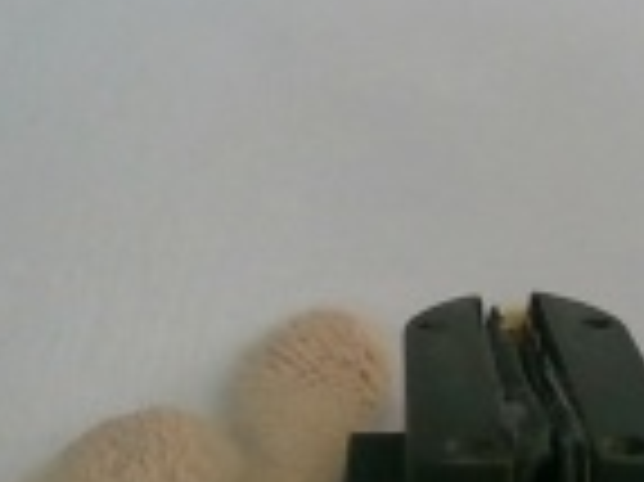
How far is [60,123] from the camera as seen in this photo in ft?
0.56

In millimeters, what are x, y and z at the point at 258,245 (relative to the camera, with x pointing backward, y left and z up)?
(-157, 10, -1)

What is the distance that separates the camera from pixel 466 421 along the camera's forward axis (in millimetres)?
82

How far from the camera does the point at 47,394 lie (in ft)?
0.47

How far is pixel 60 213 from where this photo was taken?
0.530 ft

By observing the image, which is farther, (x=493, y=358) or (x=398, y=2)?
(x=398, y=2)

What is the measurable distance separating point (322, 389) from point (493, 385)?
0.176 ft

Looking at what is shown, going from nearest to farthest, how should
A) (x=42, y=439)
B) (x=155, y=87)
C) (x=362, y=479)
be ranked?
(x=362, y=479) < (x=42, y=439) < (x=155, y=87)

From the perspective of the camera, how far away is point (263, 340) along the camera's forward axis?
0.484 feet

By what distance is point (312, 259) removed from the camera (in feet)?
0.51

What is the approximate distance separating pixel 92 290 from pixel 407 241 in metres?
0.05

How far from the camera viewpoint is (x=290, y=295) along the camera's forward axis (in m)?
0.15

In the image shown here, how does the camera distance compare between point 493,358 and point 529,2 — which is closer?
point 493,358

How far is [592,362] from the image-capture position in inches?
3.51

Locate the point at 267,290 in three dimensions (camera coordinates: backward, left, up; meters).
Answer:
(-0.152, 0.008, -0.008)

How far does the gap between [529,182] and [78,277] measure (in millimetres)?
73

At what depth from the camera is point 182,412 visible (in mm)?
141

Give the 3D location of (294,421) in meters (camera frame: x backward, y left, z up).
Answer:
(-0.128, 0.003, -0.024)

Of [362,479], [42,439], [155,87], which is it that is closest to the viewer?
[362,479]

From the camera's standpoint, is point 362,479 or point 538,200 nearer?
point 362,479

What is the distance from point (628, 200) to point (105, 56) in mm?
94
